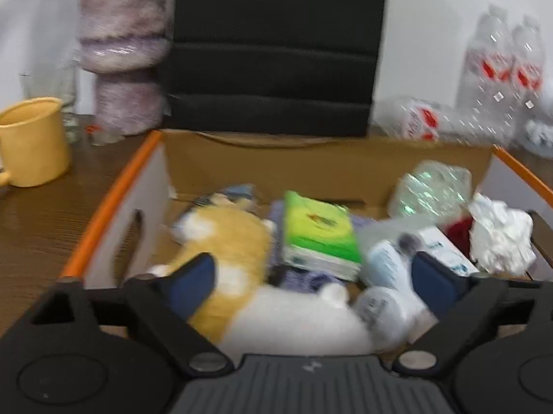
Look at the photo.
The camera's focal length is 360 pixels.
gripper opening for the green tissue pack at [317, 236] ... 51 mm
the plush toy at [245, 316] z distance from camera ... 159 mm
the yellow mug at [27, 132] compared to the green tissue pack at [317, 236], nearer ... the green tissue pack
